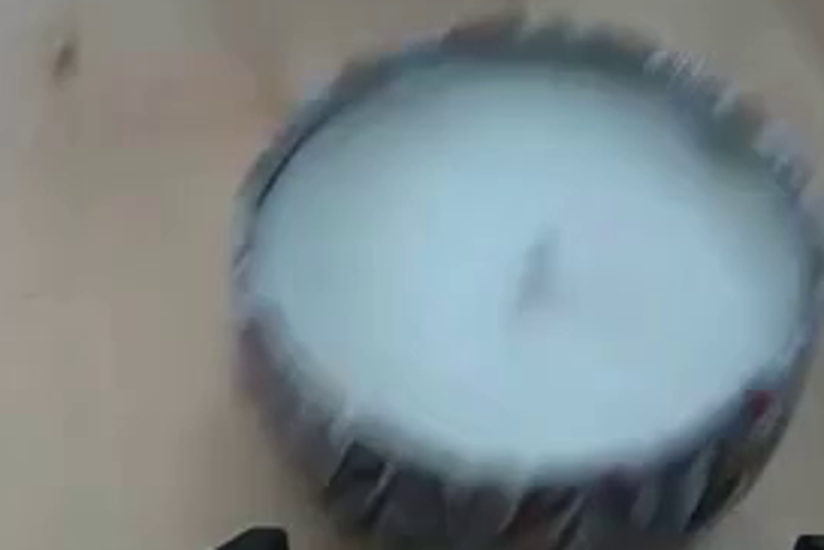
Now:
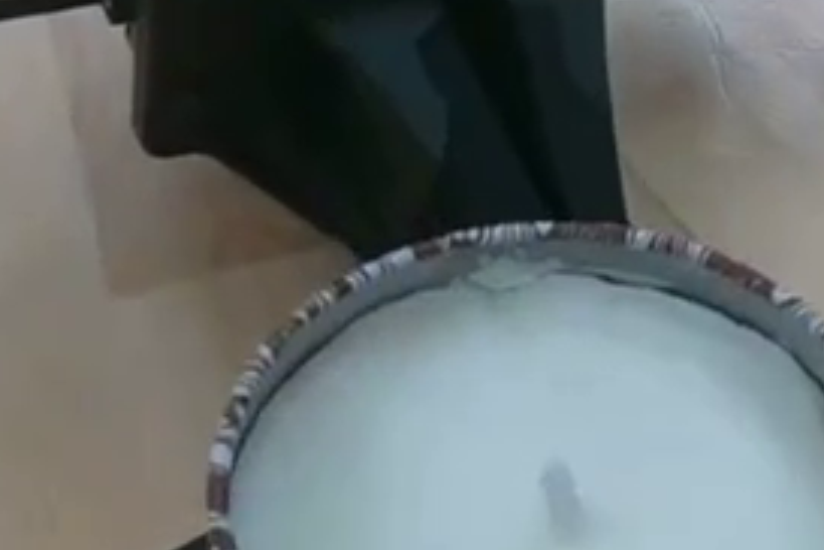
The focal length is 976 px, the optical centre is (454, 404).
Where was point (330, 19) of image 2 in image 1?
out of view
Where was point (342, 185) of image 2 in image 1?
moved
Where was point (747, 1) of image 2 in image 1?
out of view
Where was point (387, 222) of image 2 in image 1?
moved
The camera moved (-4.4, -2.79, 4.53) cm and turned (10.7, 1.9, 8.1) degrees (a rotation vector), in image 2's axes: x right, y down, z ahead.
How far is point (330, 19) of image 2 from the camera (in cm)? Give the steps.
Match in image 1: out of view, so can't triangulate
Depth by eye ≈ 10.7 cm
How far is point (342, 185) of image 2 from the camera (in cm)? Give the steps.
Match in image 1: it moved, so can't triangulate
Depth by eye ≈ 11.5 cm
